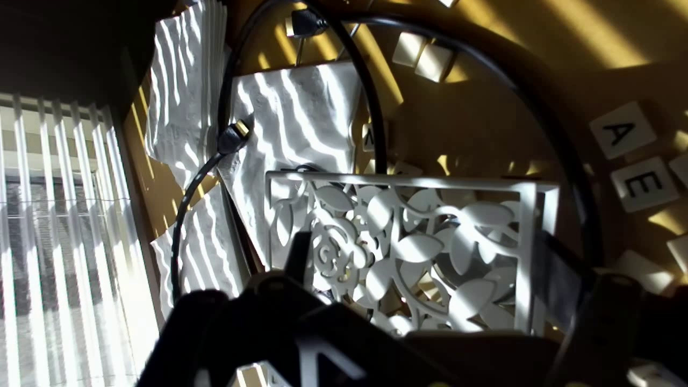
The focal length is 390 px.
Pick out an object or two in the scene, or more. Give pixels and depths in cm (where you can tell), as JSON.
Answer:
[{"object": "letter tiles", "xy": [645, 184], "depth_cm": 16.9}, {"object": "looped black cable", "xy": [379, 145]}, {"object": "white openwork box", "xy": [419, 249], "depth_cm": 17.8}]

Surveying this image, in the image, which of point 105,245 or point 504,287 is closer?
point 504,287

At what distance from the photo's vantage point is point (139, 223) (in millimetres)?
509

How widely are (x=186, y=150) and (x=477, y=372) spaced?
1.266 ft

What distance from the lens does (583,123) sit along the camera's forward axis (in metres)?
0.19

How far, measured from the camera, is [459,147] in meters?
0.23

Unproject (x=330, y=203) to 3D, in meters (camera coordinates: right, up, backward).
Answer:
(-0.009, -0.004, -0.214)

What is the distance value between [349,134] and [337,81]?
0.134ft

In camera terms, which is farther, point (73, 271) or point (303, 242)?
point (73, 271)

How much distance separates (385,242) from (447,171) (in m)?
0.07

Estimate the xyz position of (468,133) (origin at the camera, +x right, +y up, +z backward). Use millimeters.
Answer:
(69, 36, -224)

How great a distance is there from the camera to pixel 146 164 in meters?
0.52

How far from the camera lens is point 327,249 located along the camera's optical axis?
0.713 feet

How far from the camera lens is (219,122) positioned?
1.243 ft

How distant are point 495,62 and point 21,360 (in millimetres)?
487

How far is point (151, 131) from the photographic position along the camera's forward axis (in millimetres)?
485

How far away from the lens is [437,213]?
0.573ft

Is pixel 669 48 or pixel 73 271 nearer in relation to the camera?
pixel 669 48
